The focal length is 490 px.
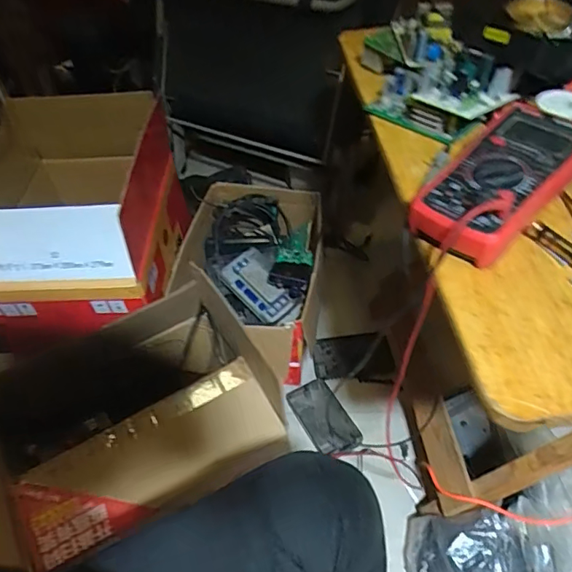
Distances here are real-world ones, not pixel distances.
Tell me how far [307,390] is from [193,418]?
0.39 meters

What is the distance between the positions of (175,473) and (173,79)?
3.024 ft

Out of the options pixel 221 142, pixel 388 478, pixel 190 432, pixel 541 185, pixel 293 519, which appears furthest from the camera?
pixel 221 142

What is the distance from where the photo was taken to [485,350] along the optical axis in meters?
0.37

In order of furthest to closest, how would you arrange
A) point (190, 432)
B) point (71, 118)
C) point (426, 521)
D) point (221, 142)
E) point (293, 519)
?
point (221, 142) → point (71, 118) → point (426, 521) → point (190, 432) → point (293, 519)

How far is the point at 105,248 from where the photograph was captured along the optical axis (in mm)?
802

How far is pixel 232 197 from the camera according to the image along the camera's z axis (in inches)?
42.23

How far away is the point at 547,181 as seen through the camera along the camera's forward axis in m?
0.42

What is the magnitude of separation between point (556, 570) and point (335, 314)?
62.1cm

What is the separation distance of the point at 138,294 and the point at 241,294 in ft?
0.67

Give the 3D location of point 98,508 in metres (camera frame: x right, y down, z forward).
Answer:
(-0.212, 0.253, 0.555)

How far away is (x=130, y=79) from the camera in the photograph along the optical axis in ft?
4.30

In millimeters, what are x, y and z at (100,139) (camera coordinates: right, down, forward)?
(-368, -290, 1000)

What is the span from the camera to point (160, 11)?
43.40 inches

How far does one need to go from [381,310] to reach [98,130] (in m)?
0.69

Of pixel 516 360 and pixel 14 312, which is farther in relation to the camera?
pixel 14 312

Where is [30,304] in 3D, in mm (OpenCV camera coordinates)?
(-425, 31, 830)

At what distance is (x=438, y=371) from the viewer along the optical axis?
2.958 ft

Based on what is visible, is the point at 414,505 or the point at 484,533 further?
the point at 414,505

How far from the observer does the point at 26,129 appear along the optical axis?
3.199 feet

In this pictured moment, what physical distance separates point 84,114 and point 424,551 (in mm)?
949

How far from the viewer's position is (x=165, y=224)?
93.0 centimetres
